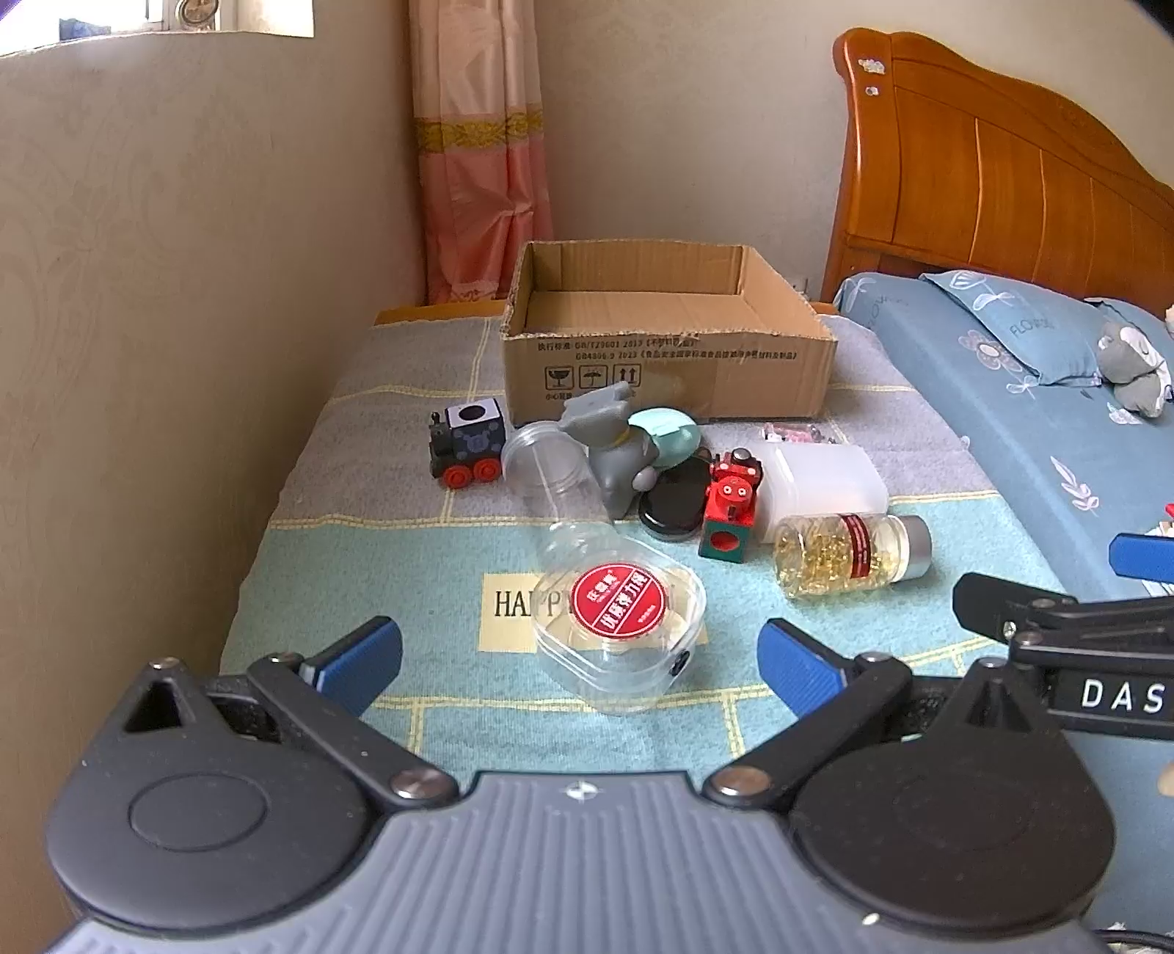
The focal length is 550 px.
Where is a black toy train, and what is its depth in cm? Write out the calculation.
Location: (469, 444)
Opposite edges: (466, 404), (469, 483)
Span in the image = sqrt((469 - 466)^2 + (483 - 404)^2) = 79 px
Physical span ≈ 5.3 cm
Depth = focal length * physical span / span in the image = 550 * 5.3 / 79 = 36.9 cm
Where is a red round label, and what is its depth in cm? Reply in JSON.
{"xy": [624, 624], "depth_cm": 23.9}
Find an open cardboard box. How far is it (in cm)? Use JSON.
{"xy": [660, 366], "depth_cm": 38.2}
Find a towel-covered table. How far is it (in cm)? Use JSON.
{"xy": [412, 557], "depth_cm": 31.9}
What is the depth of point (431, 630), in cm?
28.2
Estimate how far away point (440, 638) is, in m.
0.278
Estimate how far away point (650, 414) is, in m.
0.390
